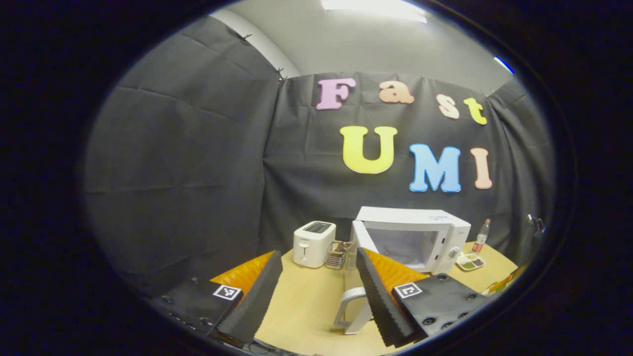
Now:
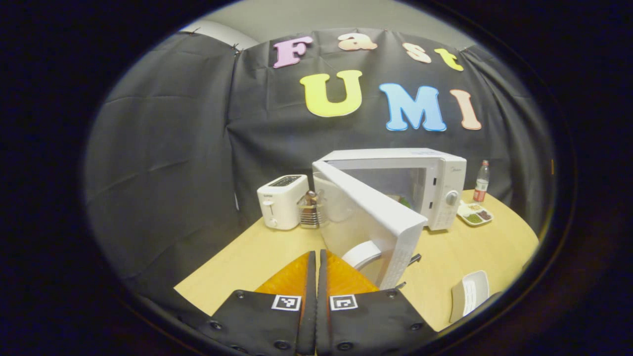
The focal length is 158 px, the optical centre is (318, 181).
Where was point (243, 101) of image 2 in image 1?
[283, 138]
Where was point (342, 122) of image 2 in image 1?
[371, 178]
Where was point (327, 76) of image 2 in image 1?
[365, 130]
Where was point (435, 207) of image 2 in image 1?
[439, 259]
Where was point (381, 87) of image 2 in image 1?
[411, 147]
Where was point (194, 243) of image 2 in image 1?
[209, 262]
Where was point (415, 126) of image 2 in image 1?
[434, 188]
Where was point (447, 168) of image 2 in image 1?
[454, 232]
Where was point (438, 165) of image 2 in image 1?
[448, 229]
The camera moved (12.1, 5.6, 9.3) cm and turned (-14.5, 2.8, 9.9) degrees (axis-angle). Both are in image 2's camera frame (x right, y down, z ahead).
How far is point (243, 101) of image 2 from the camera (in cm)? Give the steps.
Same point in image 1: (283, 138)
Lens distortion: too large to triangulate
Estimated depth ~ 79.8 cm
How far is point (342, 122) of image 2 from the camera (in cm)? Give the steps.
Same point in image 1: (371, 178)
Lens distortion: too large to triangulate
Estimated depth ~ 76.4 cm
